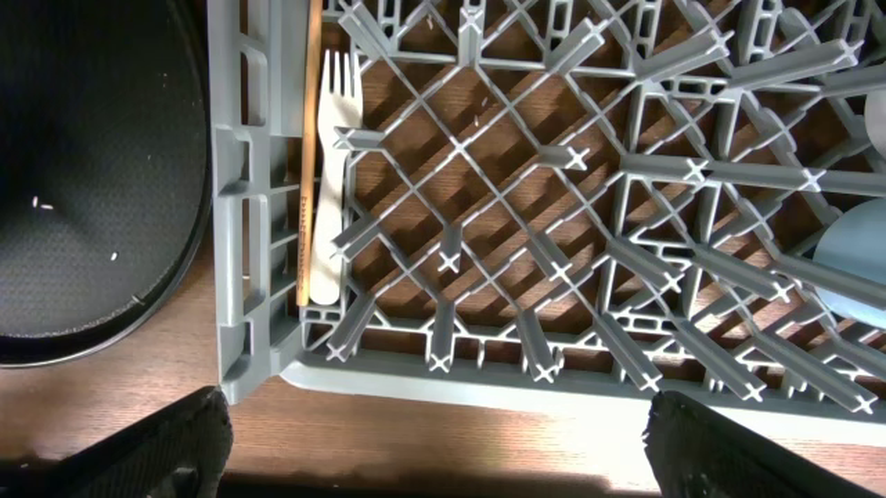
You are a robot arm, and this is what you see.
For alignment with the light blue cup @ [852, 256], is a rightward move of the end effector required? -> Yes.
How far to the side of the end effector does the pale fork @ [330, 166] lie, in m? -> 0.069 m left.
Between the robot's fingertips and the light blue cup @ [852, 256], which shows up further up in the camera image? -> The light blue cup @ [852, 256].
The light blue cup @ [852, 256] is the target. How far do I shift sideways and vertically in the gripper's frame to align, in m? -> 0.234 m right / 0.038 m down.
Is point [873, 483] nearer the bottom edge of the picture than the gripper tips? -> Yes.
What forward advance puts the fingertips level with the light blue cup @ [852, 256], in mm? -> 158 mm.
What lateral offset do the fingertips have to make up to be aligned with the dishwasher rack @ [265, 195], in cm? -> 9.1 cm left.
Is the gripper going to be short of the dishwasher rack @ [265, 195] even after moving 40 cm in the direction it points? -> No.
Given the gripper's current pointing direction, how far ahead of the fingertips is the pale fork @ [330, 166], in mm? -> 202 mm.
